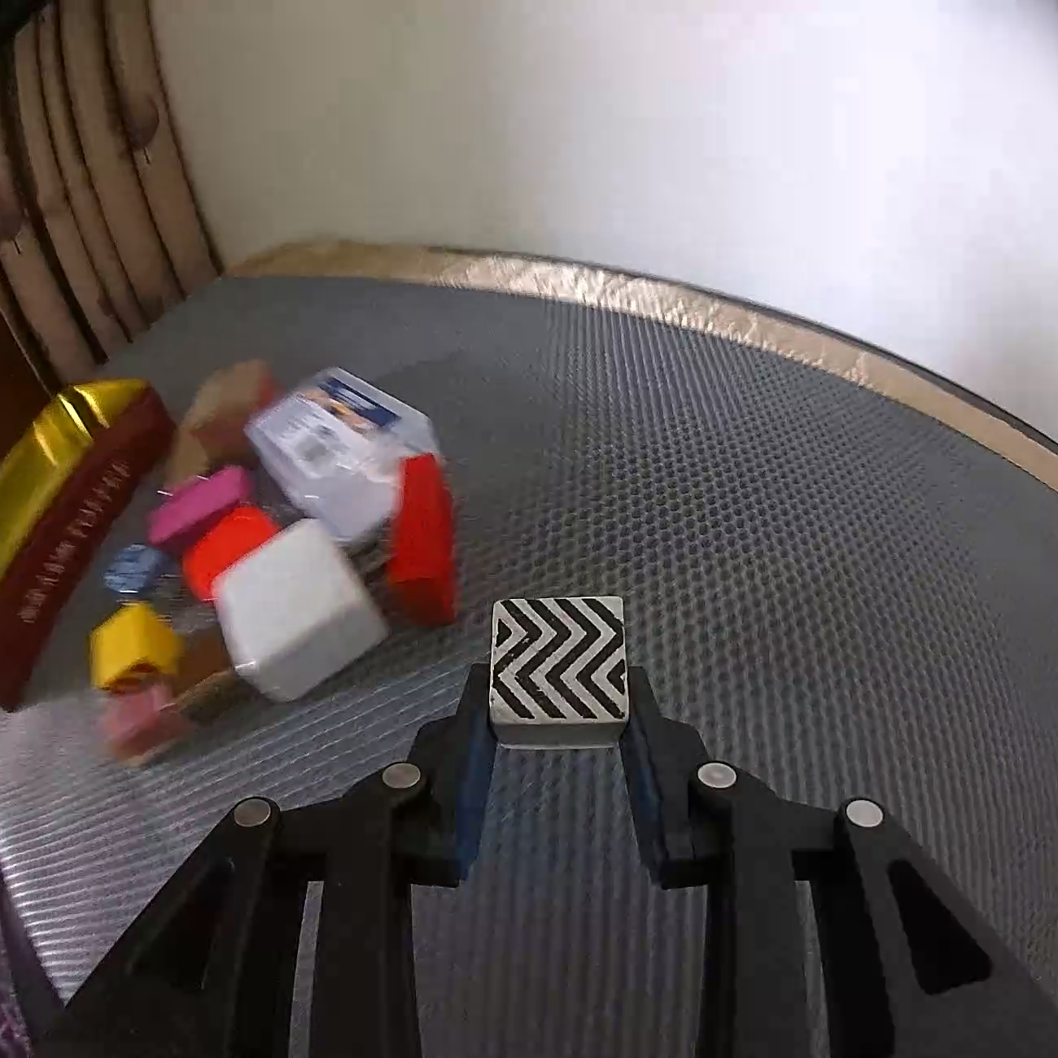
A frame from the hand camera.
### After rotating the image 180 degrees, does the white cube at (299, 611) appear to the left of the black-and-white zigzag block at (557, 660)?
no

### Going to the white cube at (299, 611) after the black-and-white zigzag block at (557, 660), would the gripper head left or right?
left

